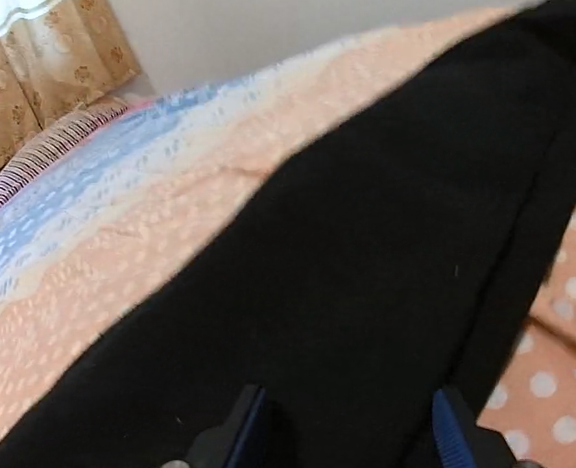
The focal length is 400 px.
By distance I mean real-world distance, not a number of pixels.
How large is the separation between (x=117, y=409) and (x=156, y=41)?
209.3 cm

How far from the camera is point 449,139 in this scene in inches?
8.08

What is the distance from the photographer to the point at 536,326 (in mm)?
124

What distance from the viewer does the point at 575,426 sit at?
0.294ft

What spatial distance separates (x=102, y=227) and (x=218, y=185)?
163 millimetres

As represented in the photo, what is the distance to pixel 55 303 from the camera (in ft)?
0.995

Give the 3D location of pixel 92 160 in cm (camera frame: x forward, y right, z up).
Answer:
(80.5, -43.7, 17.4)

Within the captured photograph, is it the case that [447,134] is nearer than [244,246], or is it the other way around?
[244,246]

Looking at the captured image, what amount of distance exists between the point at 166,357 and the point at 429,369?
0.104 meters

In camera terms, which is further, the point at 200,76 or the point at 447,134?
the point at 200,76

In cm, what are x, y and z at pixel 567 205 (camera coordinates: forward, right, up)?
(16.1, 13.5, 1.9)

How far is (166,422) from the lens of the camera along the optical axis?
0.135m

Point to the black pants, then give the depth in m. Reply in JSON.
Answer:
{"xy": [348, 240], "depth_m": 0.177}

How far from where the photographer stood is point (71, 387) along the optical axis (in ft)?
0.488

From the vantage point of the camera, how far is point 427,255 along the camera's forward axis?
0.162 meters

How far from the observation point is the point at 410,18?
3.901 feet

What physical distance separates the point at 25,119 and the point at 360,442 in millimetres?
1812

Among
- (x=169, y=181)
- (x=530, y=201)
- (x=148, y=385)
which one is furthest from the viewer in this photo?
(x=169, y=181)
